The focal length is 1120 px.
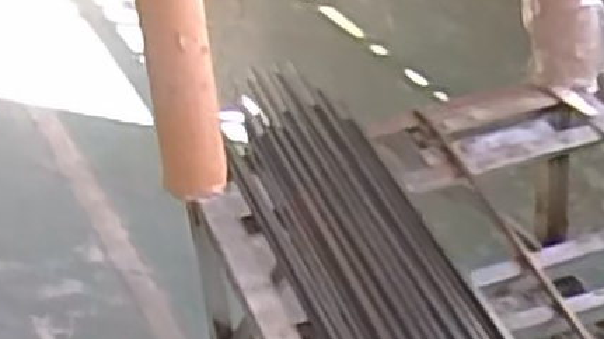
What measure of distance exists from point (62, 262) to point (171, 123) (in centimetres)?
99.0

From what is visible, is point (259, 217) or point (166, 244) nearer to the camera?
point (259, 217)

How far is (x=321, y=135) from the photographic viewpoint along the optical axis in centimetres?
163.6

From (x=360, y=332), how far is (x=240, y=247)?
227 millimetres

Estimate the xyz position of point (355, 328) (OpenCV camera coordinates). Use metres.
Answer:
(0.062, 0.186, 1.321)

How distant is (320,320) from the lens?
1338 mm

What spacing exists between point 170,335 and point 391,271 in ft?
2.735

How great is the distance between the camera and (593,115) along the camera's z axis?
5.442 feet

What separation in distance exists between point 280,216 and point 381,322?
247 millimetres

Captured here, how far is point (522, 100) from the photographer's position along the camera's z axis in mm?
1718

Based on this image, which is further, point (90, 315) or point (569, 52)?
point (90, 315)

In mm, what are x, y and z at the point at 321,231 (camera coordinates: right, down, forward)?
(25, 82, 1473)

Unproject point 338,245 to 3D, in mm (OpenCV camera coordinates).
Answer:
(46, 98, 1453)

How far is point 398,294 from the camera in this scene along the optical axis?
1367mm

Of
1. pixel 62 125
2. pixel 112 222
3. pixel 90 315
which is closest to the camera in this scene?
pixel 90 315

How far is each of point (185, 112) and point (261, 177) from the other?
0.157m

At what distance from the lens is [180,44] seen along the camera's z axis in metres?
1.470

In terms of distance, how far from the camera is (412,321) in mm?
1325

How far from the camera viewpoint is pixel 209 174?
157.2 cm

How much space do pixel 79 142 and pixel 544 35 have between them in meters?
1.437

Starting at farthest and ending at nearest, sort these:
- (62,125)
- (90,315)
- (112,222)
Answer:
(62,125)
(112,222)
(90,315)

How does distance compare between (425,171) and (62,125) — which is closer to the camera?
(425,171)

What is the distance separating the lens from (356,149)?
1.606 metres
